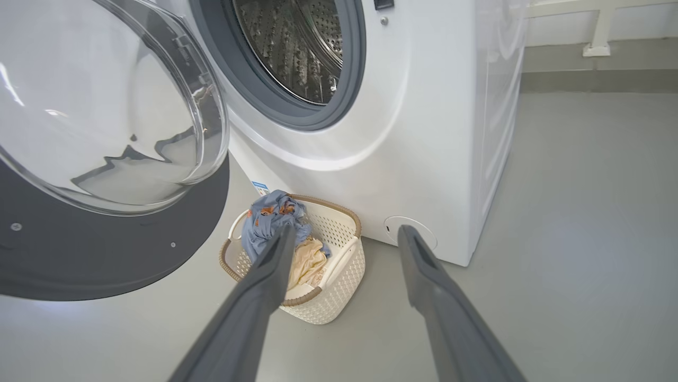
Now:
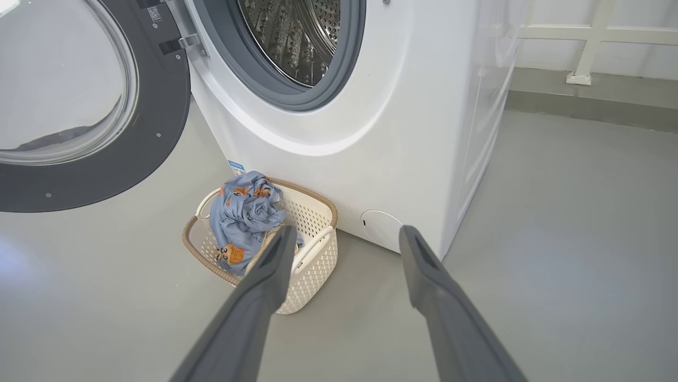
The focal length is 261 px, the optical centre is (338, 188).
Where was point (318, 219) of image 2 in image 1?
[343, 230]
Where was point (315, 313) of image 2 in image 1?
[351, 321]
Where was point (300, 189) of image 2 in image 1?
[322, 202]
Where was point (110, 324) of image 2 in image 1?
[164, 346]
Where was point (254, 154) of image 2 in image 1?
[276, 174]
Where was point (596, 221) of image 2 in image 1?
[631, 200]
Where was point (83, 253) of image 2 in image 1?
hidden
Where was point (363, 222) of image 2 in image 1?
[387, 228]
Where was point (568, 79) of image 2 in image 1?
[584, 53]
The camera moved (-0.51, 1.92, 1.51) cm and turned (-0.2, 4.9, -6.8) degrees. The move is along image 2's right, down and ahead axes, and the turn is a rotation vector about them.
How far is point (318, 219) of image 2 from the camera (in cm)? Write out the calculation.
In image 1: (343, 230)
Lens distortion: small
Corrected for the turn = (343, 230) rotated by (0.2, -4.9, 6.8) degrees = (316, 228)
Shift in y = 228 - 219 = 9 px, too small to triangulate
Depth: about 53.0 cm
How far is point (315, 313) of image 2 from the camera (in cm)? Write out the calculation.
In image 1: (351, 321)
Lens distortion: small
Corrected for the turn = (351, 321) rotated by (0.2, -4.9, 6.8) degrees = (313, 319)
Shift in y = 319 - 313 = 6 px, too small to triangulate
Depth: about 45.9 cm
